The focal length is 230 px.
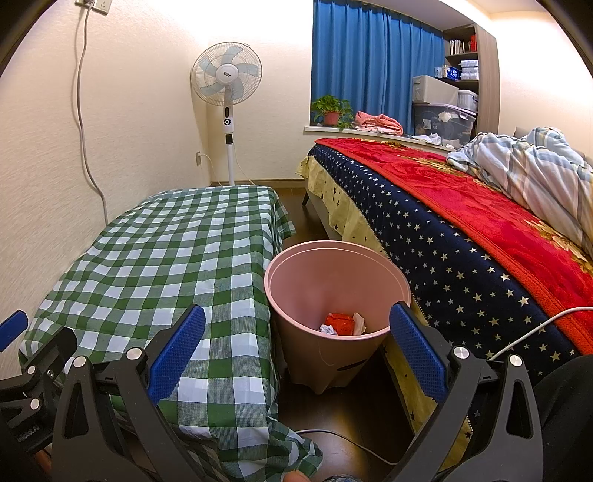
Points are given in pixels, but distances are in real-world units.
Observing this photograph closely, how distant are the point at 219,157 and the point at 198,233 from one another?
1360 millimetres

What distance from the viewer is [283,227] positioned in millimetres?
777

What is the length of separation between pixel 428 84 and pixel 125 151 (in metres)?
2.620

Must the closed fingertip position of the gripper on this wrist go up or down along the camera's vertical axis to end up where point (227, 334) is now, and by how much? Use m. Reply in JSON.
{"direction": "down", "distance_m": 0.075}

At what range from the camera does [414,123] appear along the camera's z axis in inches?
83.90

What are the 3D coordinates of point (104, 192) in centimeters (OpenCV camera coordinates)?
(-54.6, -14.6, 46.5)

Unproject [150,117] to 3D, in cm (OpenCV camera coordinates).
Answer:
(-58.2, -50.3, 67.0)

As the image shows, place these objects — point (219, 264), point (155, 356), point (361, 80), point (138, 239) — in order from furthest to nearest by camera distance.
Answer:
point (361, 80) > point (138, 239) > point (219, 264) > point (155, 356)

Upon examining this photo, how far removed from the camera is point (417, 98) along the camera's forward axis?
6.114 ft

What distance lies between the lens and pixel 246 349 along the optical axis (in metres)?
0.238

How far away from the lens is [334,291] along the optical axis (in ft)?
1.693

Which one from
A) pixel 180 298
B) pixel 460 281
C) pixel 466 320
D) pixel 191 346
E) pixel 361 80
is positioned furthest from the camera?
pixel 361 80

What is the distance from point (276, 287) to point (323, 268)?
0.436 ft

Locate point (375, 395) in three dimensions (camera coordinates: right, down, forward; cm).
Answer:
(19.5, 37.4, 44.7)

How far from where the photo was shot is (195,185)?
1347 millimetres

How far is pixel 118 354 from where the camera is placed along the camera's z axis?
0.652 ft

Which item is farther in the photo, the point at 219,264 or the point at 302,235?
the point at 302,235

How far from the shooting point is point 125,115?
1.638 ft

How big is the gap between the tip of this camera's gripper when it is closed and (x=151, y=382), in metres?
0.090

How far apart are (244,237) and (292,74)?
153.0 cm

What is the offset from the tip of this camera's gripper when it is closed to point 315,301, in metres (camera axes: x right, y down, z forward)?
(0.045, 0.102, 0.399)

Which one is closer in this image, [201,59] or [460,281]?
[460,281]

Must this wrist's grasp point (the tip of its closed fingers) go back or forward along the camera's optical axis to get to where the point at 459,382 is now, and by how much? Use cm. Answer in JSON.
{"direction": "back", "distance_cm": 8.1}

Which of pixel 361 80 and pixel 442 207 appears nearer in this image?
pixel 442 207

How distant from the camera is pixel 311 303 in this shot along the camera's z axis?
1.724ft

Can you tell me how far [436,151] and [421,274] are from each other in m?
2.029

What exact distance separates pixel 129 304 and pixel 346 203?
1.941ft
